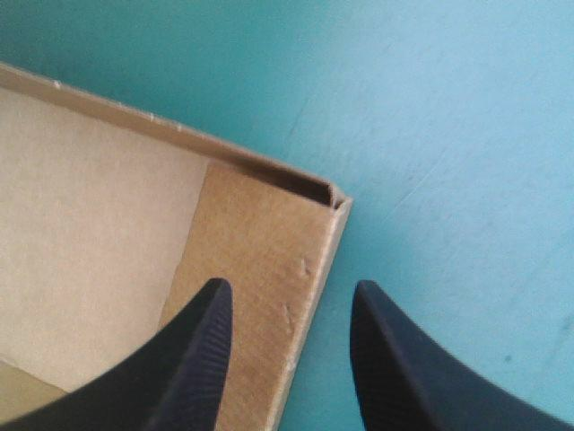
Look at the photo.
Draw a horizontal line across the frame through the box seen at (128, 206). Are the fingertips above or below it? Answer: below
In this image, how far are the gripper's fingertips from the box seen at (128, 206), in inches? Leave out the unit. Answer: 8.0
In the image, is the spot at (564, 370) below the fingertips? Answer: yes
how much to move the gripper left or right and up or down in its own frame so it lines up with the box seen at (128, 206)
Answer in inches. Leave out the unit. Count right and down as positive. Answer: (-4.2, 1.5)
